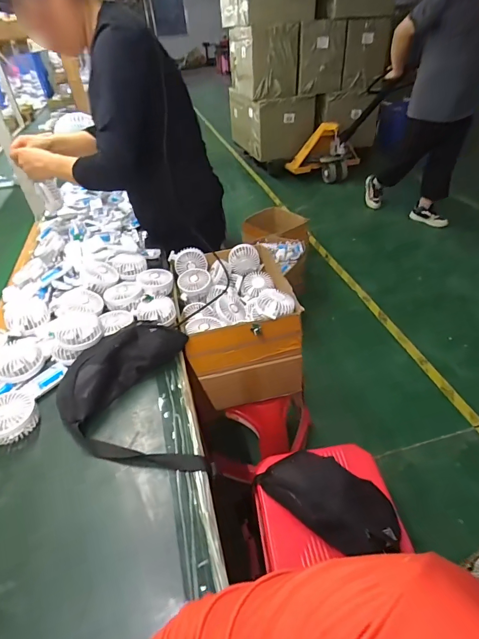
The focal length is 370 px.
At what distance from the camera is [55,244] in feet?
3.266

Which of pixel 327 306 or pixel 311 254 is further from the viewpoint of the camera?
pixel 311 254

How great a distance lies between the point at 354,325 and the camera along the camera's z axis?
173.2 centimetres

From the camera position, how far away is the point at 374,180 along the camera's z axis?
229.9 centimetres

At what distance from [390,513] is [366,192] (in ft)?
7.035

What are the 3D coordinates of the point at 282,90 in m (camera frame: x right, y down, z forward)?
(0.292, -1.535, 2.464)

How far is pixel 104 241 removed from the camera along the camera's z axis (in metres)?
0.988

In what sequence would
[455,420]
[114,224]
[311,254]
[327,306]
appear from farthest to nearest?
1. [311,254]
2. [327,306]
3. [455,420]
4. [114,224]

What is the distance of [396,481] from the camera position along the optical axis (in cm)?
125.8

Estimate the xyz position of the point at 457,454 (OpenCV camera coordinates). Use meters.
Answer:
(0.724, 0.449, 1.217)

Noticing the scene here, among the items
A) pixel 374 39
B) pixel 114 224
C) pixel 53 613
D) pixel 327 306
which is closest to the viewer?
pixel 53 613

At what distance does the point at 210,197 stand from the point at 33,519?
32.48 inches

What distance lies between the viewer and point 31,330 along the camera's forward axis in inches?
30.76

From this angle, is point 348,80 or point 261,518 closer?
point 261,518

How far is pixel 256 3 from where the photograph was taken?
7.210 ft

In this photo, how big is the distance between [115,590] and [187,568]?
0.095 metres

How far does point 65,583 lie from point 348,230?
205.2cm

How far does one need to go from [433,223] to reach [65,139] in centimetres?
193.4

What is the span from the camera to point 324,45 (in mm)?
2229

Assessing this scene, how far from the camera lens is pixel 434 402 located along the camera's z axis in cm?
143.6

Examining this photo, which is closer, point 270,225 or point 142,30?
point 142,30

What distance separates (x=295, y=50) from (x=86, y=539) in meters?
2.727

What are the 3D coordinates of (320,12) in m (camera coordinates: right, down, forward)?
(0.466, -1.774, 2.120)
